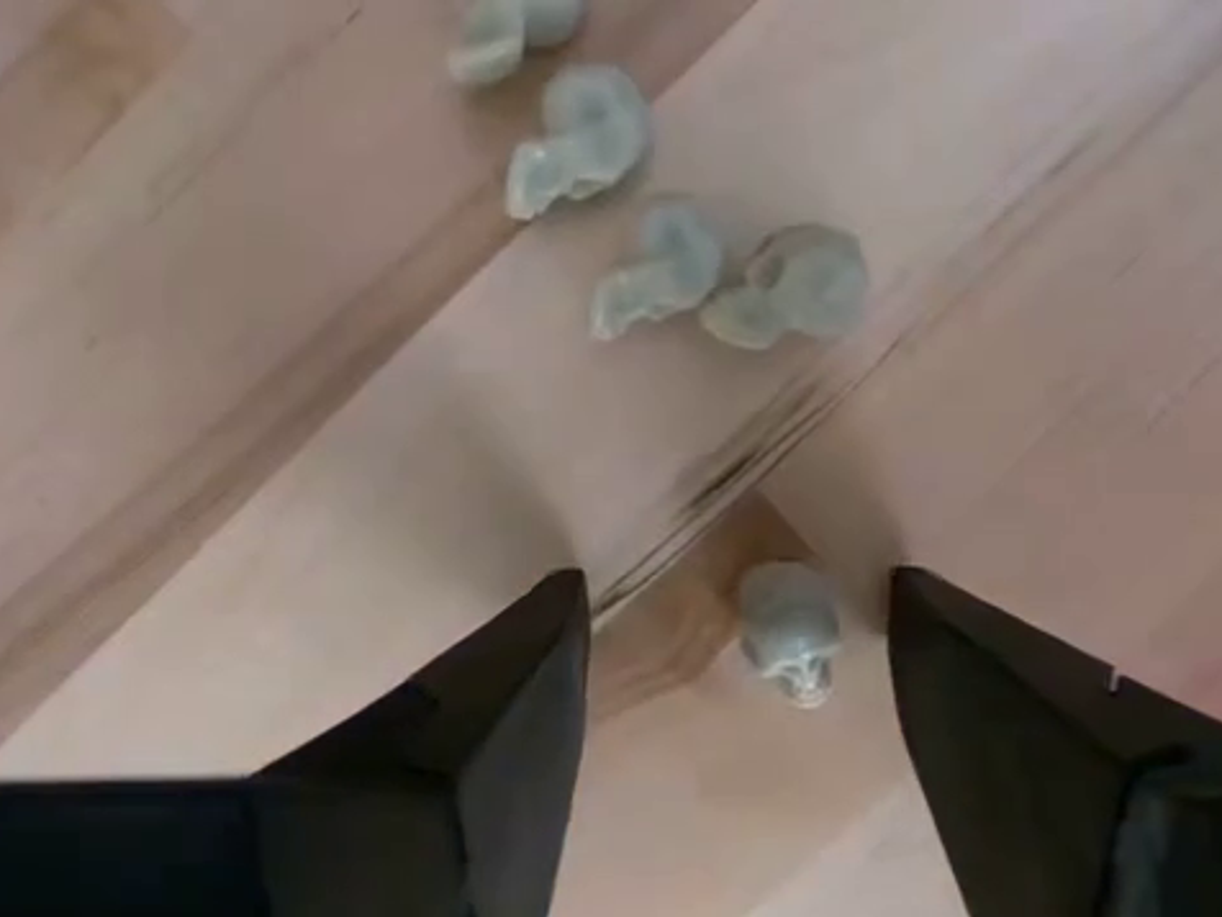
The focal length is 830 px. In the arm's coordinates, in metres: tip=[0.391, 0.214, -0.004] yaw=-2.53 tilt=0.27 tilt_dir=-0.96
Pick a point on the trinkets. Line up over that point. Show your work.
Trinkets: at (789, 630)
Spot straight below the gripper: (751, 603)
Error right in the image ≈ 0.004 m
Error up in the image ≈ -0.001 m
Image right, in the arm's axes = (cos(yaw), sin(yaw)) = (cos(-2.53), sin(-2.53)) = (-0.819, -0.574)
Image up, in the arm's axes = (-sin(yaw), cos(yaw)) = (0.574, -0.819)
Move = error right * image right + error up * image up = 0.004 * (-0.819, -0.574) + (-0.001) * (0.574, -0.819) = (-0.004, -0.001) m
Goal = tip + move = (0.391, 0.214) + (-0.004, -0.001) = (0.387, 0.213) m
Length of the move = sqrt((-0.004)^2 + (-0.001)^2) = 0.004 m
Lined up to begin with (within 0.02 m)? 0.004 < 0.02, so yes
